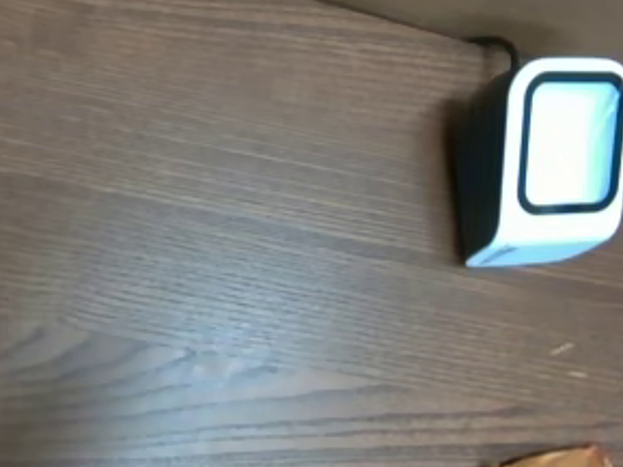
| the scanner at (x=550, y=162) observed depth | 45.3 cm |
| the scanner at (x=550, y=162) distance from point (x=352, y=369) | 17.7 cm |
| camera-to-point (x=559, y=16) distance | 51.2 cm |
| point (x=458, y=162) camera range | 51.3 cm |
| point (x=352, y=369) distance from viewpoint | 46.2 cm |
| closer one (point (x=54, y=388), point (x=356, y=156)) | Point (x=54, y=388) |
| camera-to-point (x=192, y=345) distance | 43.0 cm |
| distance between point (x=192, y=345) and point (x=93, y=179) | 12.2 cm |
